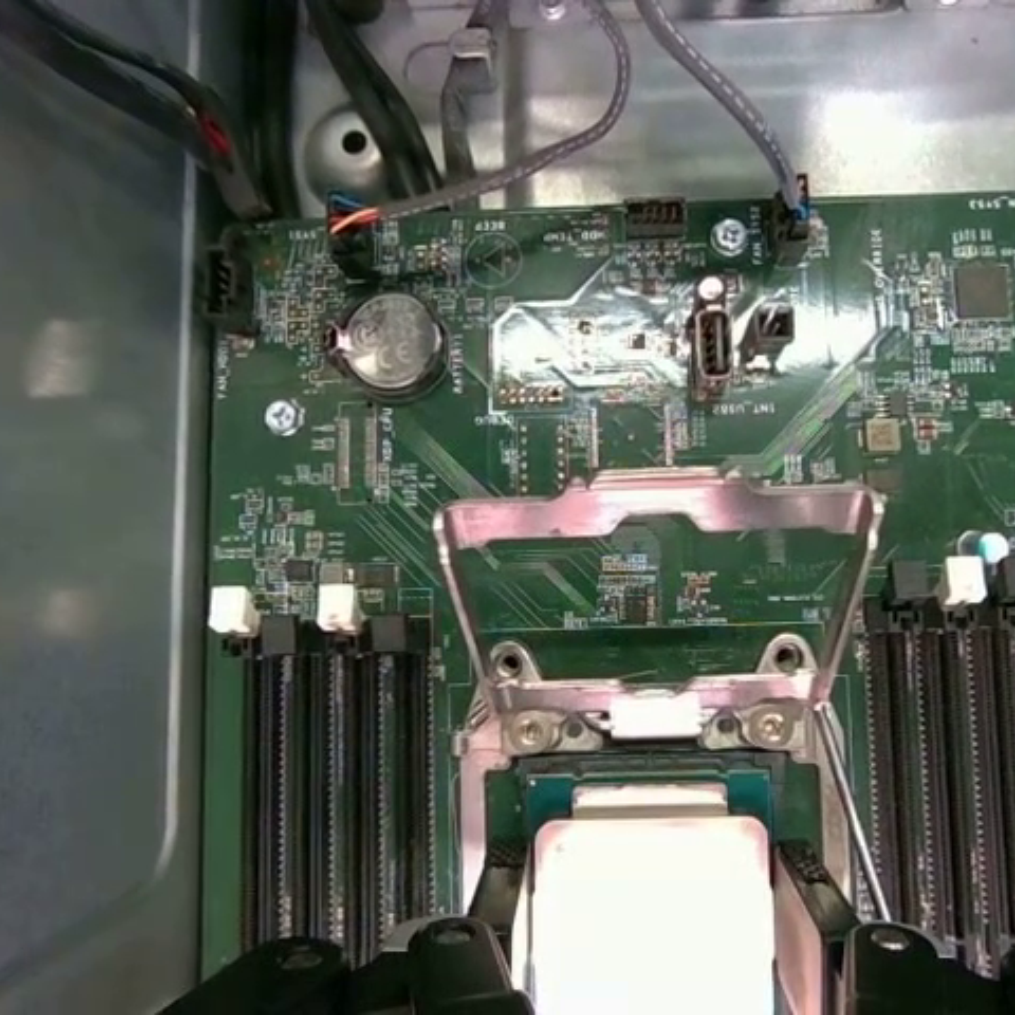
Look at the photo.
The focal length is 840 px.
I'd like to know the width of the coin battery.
0.9 in
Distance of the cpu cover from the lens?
6.7 in
